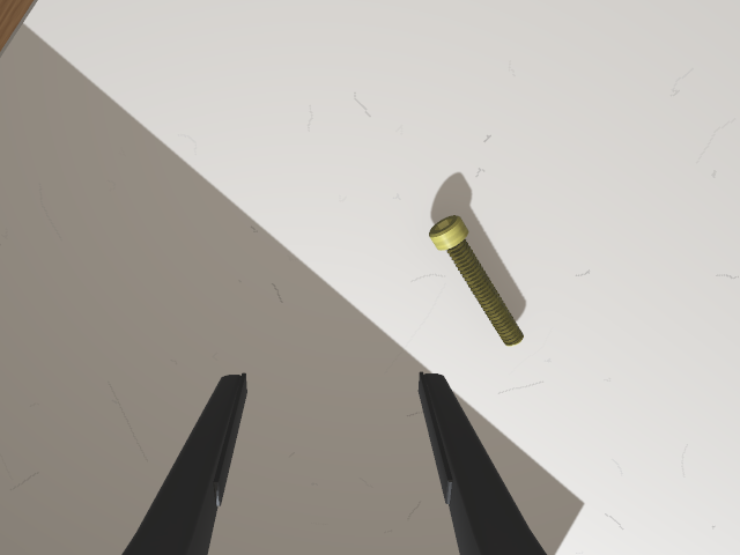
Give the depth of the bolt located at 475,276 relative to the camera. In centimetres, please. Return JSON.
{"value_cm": 24.9}

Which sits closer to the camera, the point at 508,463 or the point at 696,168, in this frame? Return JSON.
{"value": "point at 696,168"}

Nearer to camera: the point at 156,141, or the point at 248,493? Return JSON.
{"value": "point at 156,141"}

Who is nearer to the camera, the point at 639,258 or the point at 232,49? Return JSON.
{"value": "point at 232,49"}

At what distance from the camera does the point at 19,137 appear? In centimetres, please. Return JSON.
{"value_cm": 22.8}

